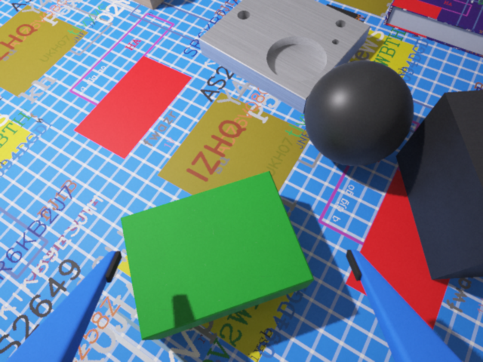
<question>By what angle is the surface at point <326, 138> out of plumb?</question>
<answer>13 degrees.</answer>
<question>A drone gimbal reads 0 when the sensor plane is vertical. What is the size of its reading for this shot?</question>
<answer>65 degrees.</answer>
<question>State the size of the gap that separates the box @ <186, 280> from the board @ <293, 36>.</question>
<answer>7 centimetres.</answer>
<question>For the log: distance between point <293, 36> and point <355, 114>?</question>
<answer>12 centimetres.</answer>
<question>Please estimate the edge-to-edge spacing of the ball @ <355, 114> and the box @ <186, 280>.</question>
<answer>4 centimetres.</answer>
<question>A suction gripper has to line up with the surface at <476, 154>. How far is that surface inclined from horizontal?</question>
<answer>0 degrees.</answer>
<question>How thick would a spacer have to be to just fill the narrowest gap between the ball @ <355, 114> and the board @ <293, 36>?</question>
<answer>1 centimetre.</answer>
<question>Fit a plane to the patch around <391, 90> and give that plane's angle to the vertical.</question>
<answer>67 degrees.</answer>
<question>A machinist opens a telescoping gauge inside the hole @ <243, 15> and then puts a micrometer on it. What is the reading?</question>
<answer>1 centimetre.</answer>
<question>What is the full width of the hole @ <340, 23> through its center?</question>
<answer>1 centimetre.</answer>
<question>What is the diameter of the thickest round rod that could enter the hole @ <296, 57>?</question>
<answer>5 centimetres.</answer>
